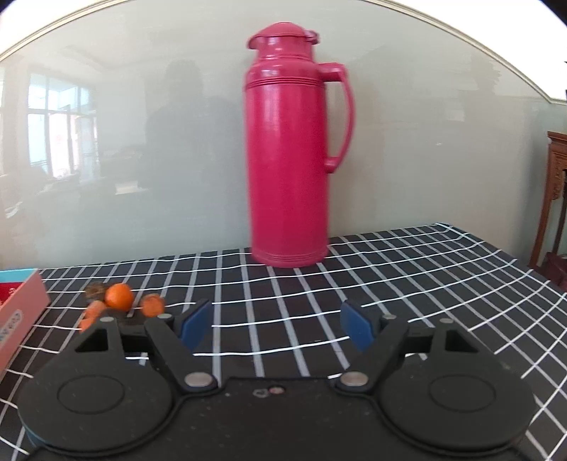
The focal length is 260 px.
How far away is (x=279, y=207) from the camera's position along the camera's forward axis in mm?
385

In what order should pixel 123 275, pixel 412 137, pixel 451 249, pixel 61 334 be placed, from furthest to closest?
pixel 412 137 → pixel 451 249 → pixel 123 275 → pixel 61 334

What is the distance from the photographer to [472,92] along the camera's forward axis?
1.601ft

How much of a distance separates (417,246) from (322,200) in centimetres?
22.1

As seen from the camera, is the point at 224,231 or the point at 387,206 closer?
the point at 224,231

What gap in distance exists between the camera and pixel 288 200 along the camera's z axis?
379 millimetres

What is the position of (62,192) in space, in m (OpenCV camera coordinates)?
(-0.440, -0.100, 0.395)

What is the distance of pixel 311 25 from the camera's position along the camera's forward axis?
0.382 metres

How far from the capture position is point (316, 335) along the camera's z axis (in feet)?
0.853

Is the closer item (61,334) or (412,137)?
(61,334)

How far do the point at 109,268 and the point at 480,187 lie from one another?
931 mm

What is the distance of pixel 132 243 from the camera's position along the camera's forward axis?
46.2 centimetres

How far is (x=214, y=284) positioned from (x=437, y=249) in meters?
0.408

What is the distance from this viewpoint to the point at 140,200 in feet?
1.448

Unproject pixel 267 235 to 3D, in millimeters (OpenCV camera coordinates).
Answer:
(-17, -9, 403)

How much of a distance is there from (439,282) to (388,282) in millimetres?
84

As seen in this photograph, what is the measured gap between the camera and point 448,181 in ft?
1.830

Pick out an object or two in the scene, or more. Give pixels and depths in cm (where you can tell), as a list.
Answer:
- wooden stand (544, 203)
- tall pink thermos (291, 160): 35.9 cm
